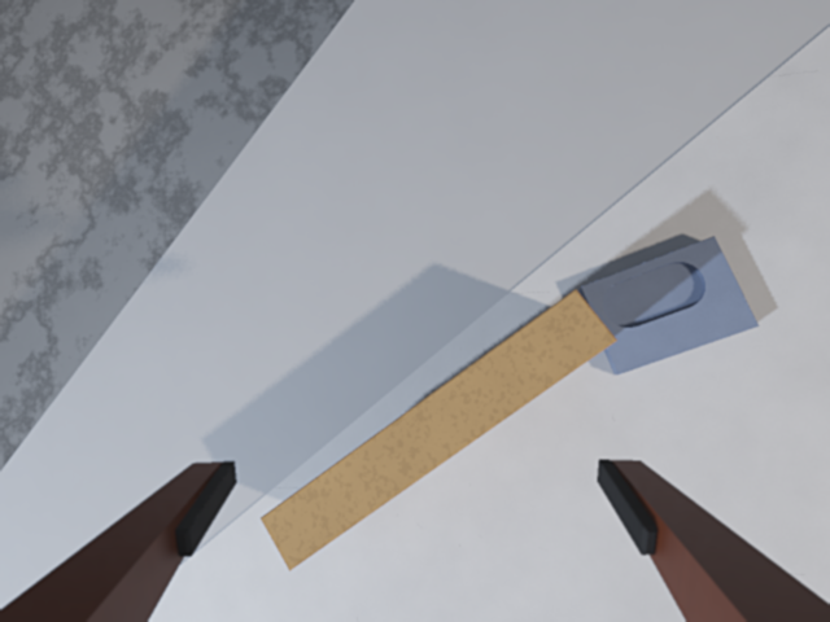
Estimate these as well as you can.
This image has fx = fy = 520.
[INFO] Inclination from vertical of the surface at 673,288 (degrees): 90 degrees
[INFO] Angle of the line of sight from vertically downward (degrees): 15 degrees
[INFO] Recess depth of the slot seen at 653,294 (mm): 6 mm
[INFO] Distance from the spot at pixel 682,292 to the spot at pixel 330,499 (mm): 226 mm
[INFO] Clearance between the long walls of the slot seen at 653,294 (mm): 28 mm
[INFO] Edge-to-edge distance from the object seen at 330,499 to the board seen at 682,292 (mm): 4 mm
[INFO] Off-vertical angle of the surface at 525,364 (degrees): 90 degrees
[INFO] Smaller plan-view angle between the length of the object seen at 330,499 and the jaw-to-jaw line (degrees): 35 degrees
